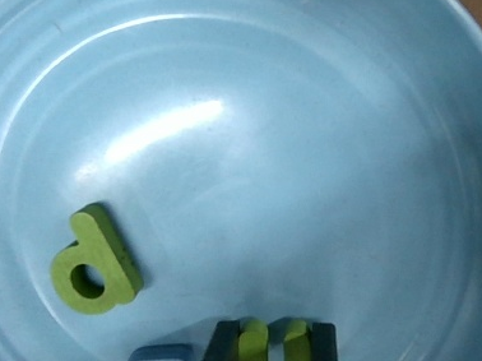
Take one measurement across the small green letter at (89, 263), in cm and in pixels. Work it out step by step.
Physical size: about 2.5 cm
Edge pixels: (53, 283), (124, 245)
Apparent size = sqrt((124 - 53)^2 + (283 - 245)^2) = 81 px
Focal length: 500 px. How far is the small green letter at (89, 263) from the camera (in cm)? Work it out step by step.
Depth = focal length * physical size / apparent size = 500 * 2.5 / 81 = 15.4 cm
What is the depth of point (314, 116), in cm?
14.7
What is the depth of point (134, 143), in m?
0.150
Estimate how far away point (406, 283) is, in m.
0.157
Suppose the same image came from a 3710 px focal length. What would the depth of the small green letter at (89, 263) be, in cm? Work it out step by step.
Depth = focal length * physical size / apparent size = 3710 * 2.5 / 81 = 114.5 cm
